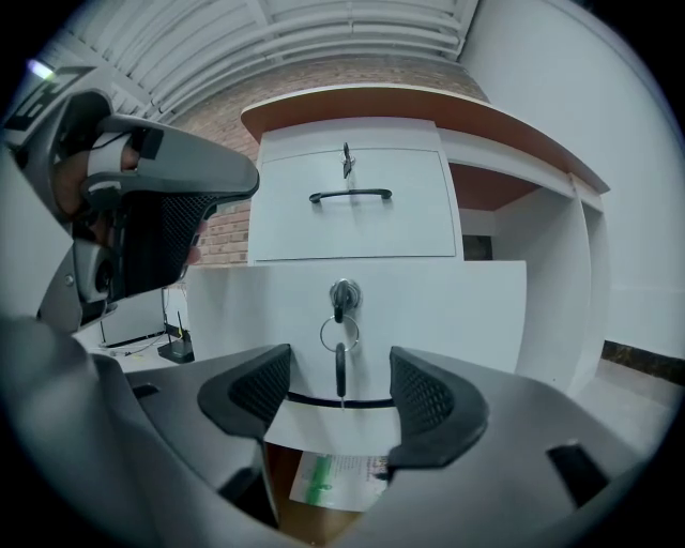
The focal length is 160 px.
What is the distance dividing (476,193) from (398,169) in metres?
0.41

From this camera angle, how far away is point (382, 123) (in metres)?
0.22

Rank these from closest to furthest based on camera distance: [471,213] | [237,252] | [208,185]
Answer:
[208,185]
[471,213]
[237,252]

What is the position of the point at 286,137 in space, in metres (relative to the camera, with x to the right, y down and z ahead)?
(-0.096, -0.240, 0.237)

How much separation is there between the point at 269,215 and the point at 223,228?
88.6 centimetres

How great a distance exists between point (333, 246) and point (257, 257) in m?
0.12

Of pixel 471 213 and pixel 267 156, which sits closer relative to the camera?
pixel 267 156

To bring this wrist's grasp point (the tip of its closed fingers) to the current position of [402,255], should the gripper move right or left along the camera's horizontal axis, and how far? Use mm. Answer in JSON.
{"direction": "right", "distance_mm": 93}

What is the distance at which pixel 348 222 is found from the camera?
22.0 cm

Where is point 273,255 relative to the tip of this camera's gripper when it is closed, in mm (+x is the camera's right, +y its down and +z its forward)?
(-91, -74, 123)

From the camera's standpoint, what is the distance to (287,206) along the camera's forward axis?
231 mm

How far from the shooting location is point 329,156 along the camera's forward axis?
0.742 ft

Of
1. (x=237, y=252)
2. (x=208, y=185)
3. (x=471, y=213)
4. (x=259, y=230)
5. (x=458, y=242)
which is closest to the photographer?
(x=208, y=185)

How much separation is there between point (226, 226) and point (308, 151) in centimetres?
89.6

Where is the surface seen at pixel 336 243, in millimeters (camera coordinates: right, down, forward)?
(-4, -36, 221)

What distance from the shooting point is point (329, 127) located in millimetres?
229

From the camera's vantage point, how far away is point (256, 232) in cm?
23.5

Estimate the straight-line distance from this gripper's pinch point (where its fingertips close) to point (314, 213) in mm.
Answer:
182

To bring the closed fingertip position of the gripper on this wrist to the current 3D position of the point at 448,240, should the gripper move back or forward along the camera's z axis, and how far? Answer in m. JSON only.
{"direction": "forward", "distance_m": 0.096}

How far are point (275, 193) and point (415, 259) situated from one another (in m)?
0.23

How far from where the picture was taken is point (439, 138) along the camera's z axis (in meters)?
0.21

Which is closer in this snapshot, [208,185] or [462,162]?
[208,185]

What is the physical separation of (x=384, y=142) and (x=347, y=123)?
7.8cm

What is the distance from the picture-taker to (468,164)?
0.22 meters

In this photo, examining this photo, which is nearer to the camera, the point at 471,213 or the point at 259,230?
the point at 259,230

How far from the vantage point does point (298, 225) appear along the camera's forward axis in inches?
8.96

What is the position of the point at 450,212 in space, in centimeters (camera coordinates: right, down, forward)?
(16.3, -8.4, 20.3)
